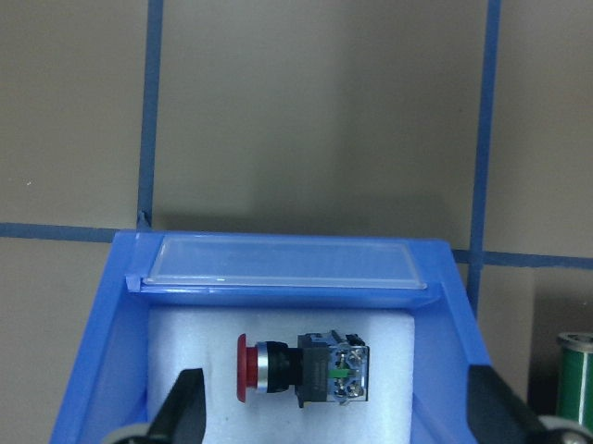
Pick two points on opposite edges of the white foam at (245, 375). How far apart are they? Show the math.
Real size ≈ 16.9 cm
Edge pixels: (149, 374), (412, 379)
Size in the image = sqrt((412 - 149)^2 + (379 - 374)^2) = 263 px
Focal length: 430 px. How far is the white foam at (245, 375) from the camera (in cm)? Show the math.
Depth = focal length * real size / size in the image = 430 * 16.9 / 263 = 27.6 cm
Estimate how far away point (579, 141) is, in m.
0.319
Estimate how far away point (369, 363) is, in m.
0.256
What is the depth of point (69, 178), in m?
0.289
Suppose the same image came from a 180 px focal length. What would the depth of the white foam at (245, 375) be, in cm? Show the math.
Depth = focal length * real size / size in the image = 180 * 16.9 / 263 = 11.6 cm
